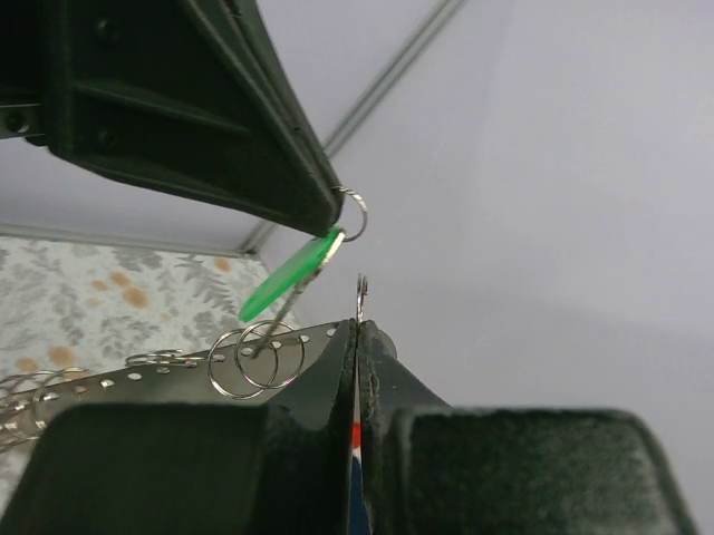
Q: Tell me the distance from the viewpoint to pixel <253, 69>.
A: 120 millimeters.
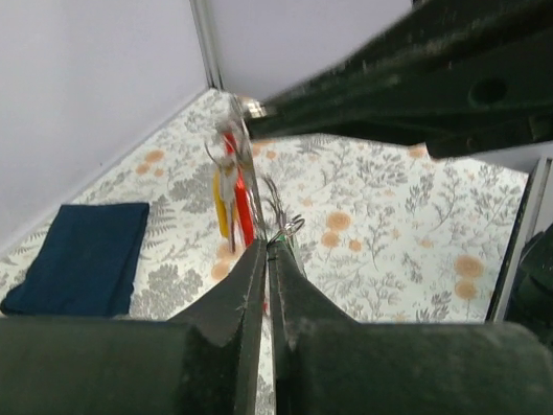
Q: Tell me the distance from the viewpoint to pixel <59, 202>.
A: 754 millimeters.
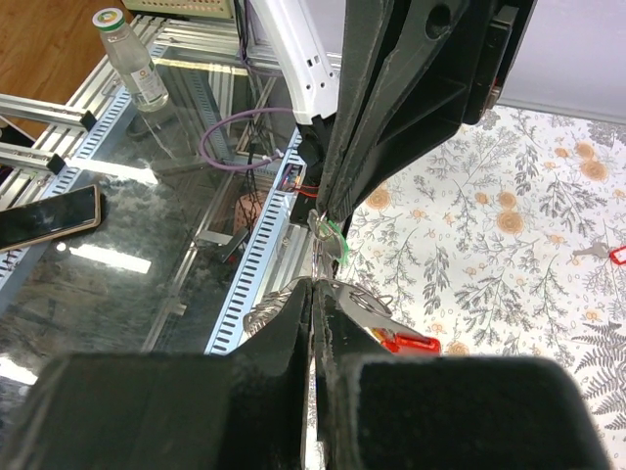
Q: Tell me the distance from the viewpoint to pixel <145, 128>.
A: 702 millimeters.
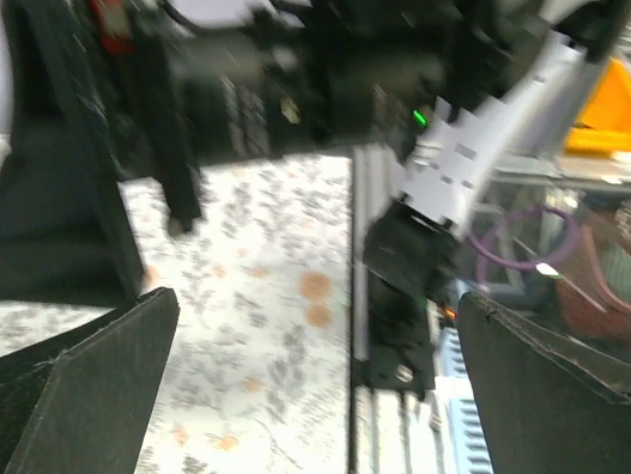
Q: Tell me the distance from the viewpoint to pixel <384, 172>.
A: 681 millimeters.
